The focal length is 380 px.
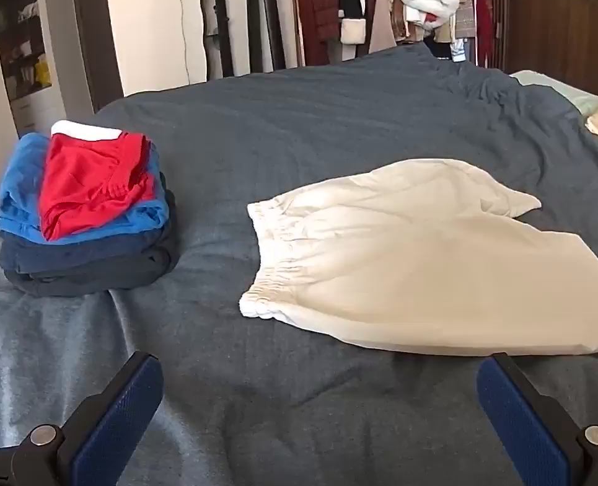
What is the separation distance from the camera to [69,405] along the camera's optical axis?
26.7cm

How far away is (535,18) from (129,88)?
2.17 meters

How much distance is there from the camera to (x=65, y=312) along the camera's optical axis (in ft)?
1.30

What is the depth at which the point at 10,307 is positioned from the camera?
40.1 cm

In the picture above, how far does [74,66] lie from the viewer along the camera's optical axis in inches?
113.50

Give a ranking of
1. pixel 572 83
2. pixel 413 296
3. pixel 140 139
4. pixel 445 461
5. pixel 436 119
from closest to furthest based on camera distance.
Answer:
pixel 445 461
pixel 413 296
pixel 140 139
pixel 436 119
pixel 572 83

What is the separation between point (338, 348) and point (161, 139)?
0.79 metres

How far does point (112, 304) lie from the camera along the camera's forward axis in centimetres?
40.3

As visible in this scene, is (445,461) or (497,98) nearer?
(445,461)

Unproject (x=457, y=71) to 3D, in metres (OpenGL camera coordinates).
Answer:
(0.562, 0.622, -1.196)

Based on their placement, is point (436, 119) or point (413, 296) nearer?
point (413, 296)

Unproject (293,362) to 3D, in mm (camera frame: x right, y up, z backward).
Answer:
(-5, -101, -313)

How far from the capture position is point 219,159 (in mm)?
730

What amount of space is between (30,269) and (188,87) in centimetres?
128.5

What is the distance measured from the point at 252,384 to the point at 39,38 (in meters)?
3.92

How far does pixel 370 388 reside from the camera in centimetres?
28.1

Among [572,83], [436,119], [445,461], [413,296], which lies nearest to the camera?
[445,461]

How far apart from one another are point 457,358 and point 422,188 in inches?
11.93

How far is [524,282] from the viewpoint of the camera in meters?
0.35

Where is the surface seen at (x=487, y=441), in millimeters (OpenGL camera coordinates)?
(133, -142, -222)

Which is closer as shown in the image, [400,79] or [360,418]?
[360,418]

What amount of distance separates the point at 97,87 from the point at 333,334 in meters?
3.82

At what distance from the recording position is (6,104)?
1999mm
